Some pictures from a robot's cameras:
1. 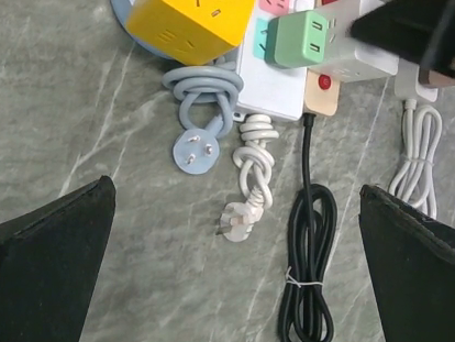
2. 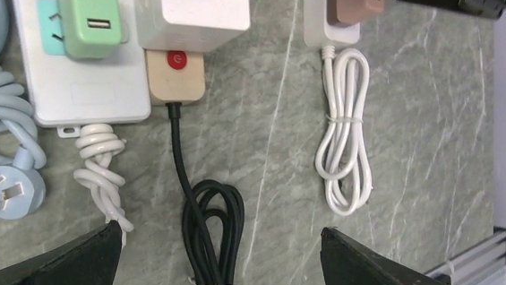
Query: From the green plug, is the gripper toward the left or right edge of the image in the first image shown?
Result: left
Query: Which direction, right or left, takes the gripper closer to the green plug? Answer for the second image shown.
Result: left
